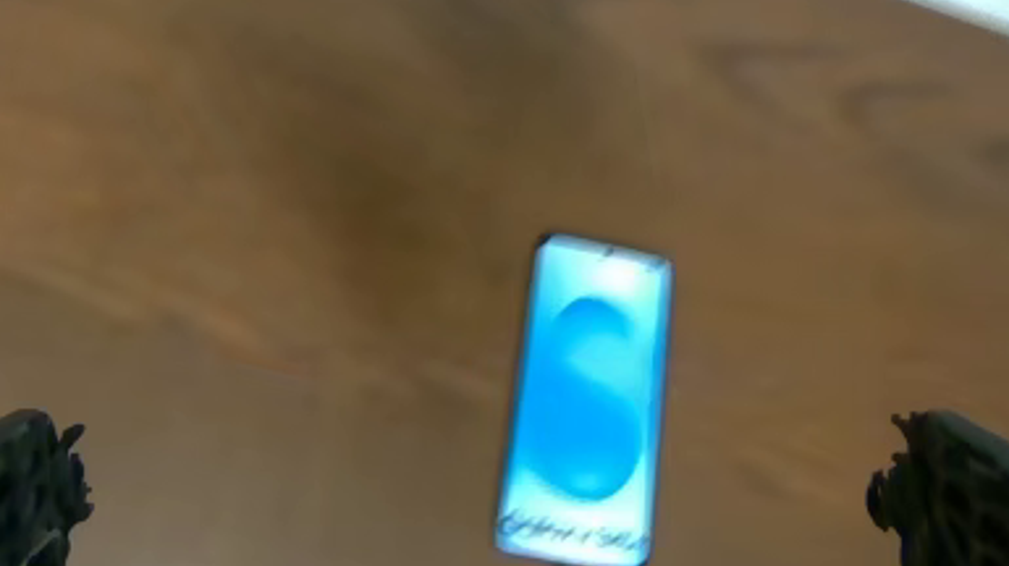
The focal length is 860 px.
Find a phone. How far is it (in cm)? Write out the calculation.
Location: (575, 514)
Opposite edges: (569, 565), (614, 248)
Size in the image = sqrt((614 - 569)^2 + (565 - 248)^2) = 320 px
Actual size ≈ 15.9 cm
Depth = focal length * actual size / size in the image = 860 * 15.9 / 320 = 42.7 cm
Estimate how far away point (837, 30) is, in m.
0.571
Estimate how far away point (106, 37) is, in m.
0.460
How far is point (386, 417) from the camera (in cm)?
41.7
